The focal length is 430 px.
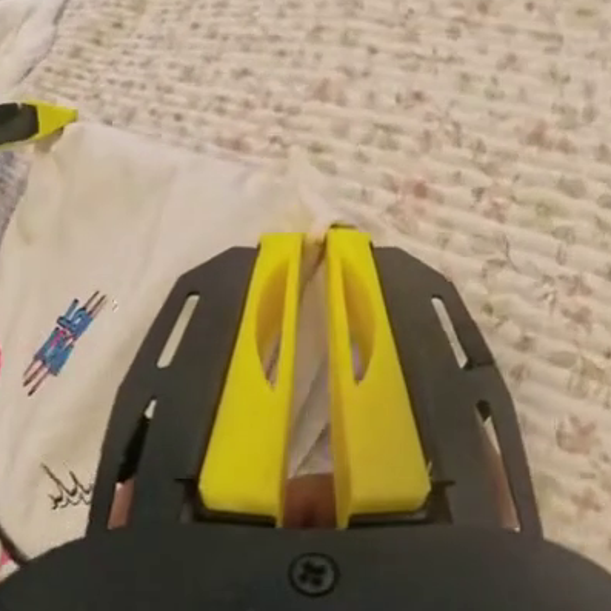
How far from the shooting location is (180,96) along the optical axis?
0.318 metres

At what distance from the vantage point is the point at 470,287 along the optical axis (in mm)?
203

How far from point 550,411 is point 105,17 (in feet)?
1.827

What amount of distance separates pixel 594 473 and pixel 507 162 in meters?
0.159

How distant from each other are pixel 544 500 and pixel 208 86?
0.347m

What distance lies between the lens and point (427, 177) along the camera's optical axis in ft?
0.721

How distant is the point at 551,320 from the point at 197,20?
368 millimetres

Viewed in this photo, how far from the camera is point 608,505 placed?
0.161 meters

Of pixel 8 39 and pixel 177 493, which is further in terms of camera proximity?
pixel 8 39

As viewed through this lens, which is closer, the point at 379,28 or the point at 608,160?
the point at 608,160

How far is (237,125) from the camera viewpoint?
0.285 metres

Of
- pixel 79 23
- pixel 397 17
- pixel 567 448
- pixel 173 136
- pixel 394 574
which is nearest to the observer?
pixel 394 574

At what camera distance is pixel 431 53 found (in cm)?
22.7

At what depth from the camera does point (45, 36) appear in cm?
45.0

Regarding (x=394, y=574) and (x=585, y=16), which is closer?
(x=394, y=574)

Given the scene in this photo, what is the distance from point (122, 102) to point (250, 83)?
15.2 cm

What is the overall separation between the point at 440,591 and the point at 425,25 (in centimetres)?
28.8

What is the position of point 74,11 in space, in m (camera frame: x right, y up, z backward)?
(-0.312, 0.375, -0.437)

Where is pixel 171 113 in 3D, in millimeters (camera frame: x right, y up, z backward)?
(-111, 154, -319)

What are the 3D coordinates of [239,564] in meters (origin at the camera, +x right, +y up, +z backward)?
(-0.009, -0.034, -0.051)

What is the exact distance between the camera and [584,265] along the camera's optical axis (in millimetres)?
179

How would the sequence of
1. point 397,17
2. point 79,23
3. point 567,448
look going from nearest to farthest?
point 567,448
point 397,17
point 79,23

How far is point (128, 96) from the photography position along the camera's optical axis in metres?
0.352
